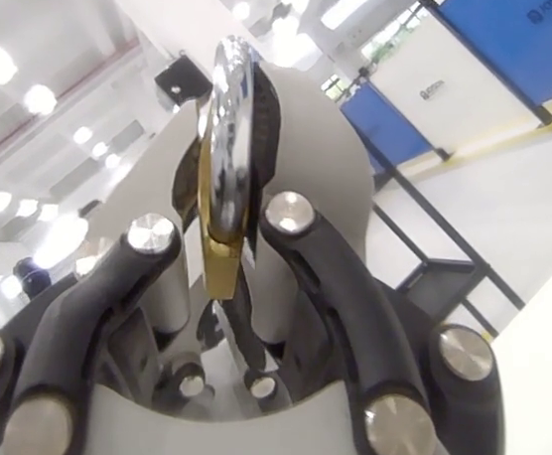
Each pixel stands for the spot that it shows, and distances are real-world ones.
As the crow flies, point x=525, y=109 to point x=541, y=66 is 13.4 in.
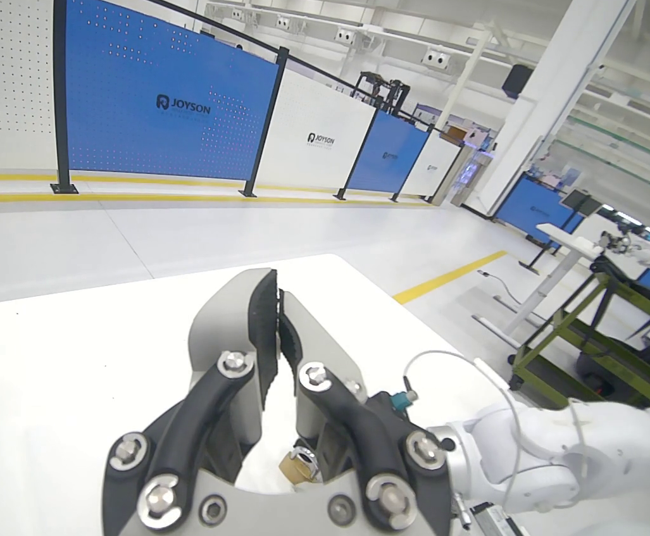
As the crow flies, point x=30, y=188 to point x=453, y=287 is 125.3 in.
